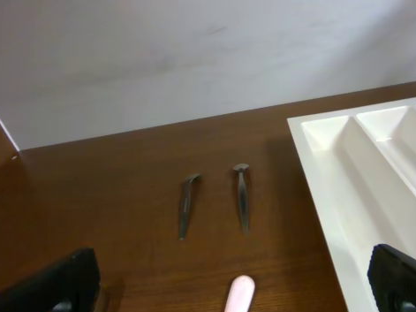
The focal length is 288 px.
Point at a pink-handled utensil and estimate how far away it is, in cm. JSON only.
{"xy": [239, 296], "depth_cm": 25.3}
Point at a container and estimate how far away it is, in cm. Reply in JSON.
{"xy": [411, 168], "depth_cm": 36.4}
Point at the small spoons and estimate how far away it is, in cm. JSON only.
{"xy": [187, 205], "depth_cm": 38.2}
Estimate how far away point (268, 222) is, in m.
0.332
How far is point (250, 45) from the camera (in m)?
0.551
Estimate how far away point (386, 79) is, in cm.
58.5
